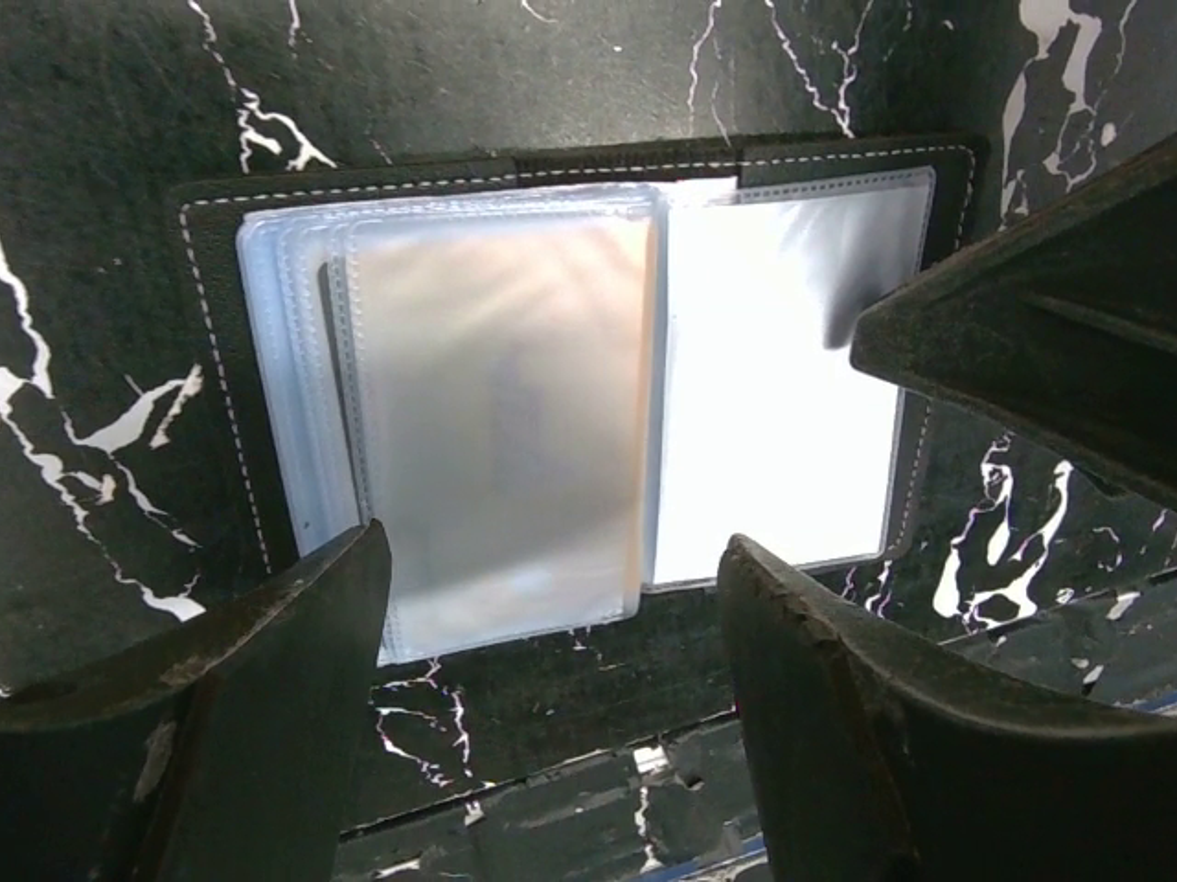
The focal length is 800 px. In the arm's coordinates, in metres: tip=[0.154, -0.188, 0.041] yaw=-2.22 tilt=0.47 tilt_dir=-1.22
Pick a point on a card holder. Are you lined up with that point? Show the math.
Card holder: pixel (532, 366)
Spot straight below the gripper: (520, 485)
Error right in the image ≈ 0.003 m
Error up in the image ≈ 0.027 m
Image right, in the arm's axes = (cos(yaw), sin(yaw)) = (cos(-2.22), sin(-2.22)) = (-0.605, -0.797)
Image up, in the arm's axes = (-sin(yaw), cos(yaw)) = (0.797, -0.605)
Move = error right × image right + error up × image up = 0.003 × (-0.605, -0.797) + 0.027 × (0.797, -0.605) = (0.020, -0.019) m
Goal = tip + move = (0.154, -0.188) + (0.020, -0.019) = (0.174, -0.207) m
Distance to move = √(0.020² + (-0.019)²) = 0.028 m
Lined up (within 0.02 m)? 0.028 ≥ 0.02, so no
